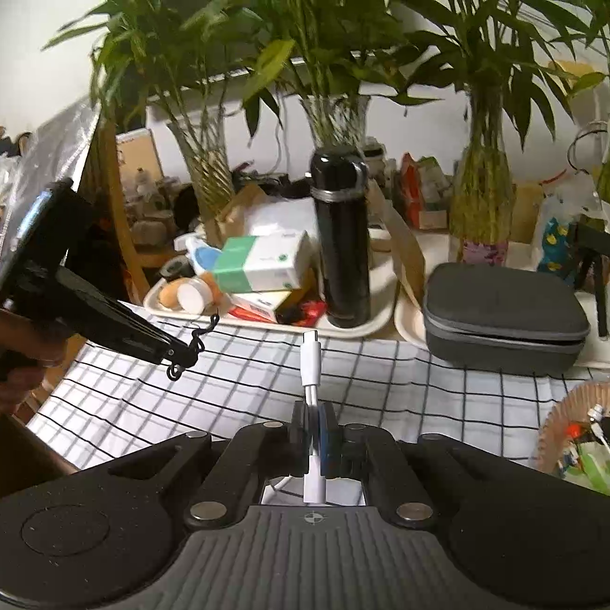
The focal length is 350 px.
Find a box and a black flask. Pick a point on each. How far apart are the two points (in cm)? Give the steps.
Box: pixel (251, 263), depth ~ 48.0 cm
Black flask: pixel (337, 168), depth ~ 34.0 cm
Offset in the image plane ~ 13.5 cm
Depth offset = 48.0 - 34.0 = 14.0 cm
Distance = sqrt(offset in the image plane**2 + depth offset**2) = sqrt(13.5**2 + 14.0**2) = 19.4 cm
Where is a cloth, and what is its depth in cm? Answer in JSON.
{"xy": [112, 405], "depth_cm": 41.8}
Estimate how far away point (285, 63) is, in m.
0.310
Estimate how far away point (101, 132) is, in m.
0.596
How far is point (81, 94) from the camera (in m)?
0.948
